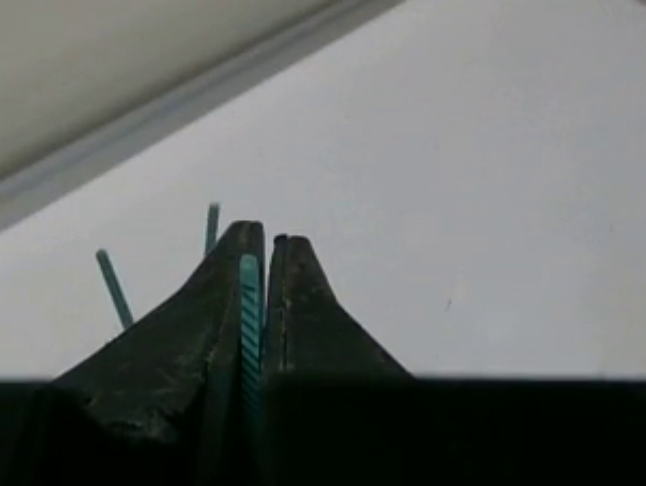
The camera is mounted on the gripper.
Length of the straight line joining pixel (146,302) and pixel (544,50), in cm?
The distance is about 46.9 centimeters.
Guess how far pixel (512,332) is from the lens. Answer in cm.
That's 62.7 centimeters.
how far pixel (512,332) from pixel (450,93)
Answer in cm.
Close to 24.4 centimeters.
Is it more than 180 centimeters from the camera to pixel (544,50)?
no
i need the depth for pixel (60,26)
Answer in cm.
It's about 58.2 centimeters away.
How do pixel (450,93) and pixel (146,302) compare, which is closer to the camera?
Pixel (146,302) is the nearer one.
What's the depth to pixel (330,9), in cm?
Maybe 81.1 centimeters.
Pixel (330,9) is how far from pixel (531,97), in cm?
They're about 21.2 centimeters apart.
